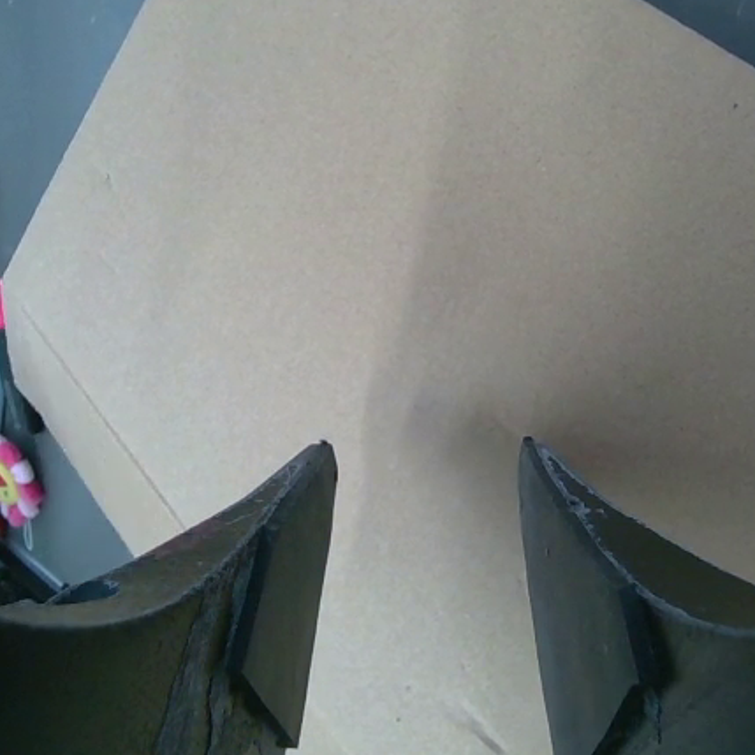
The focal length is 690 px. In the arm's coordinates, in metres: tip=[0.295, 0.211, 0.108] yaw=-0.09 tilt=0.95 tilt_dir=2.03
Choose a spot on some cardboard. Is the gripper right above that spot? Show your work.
Cardboard: at (417, 203)
Going straight down, the gripper lands at: (461, 445)
Gap right in the picture ≈ -0.014 m
Gap up in the picture ≈ 0.056 m
Picture right, in the arm's axes = (cos(yaw), sin(yaw)) = (cos(-0.09), sin(-0.09)) = (0.996, -0.090)
Picture up, in the arm's axes = (-sin(yaw), cos(yaw)) = (0.090, 0.996)
Move = gap right * picture right + gap up * picture up = -0.014 * (0.996, -0.090) + 0.056 * (0.090, 0.996) = (-0.009, 0.057) m
New position = tip + move = (0.295, 0.211) + (-0.009, 0.057) = (0.286, 0.268) m
Distance to move = sqrt((-0.009)^2 + 0.057^2) = 0.058 m
Lined up (within 0.02 m)? 0.058 >= 0.02, so no
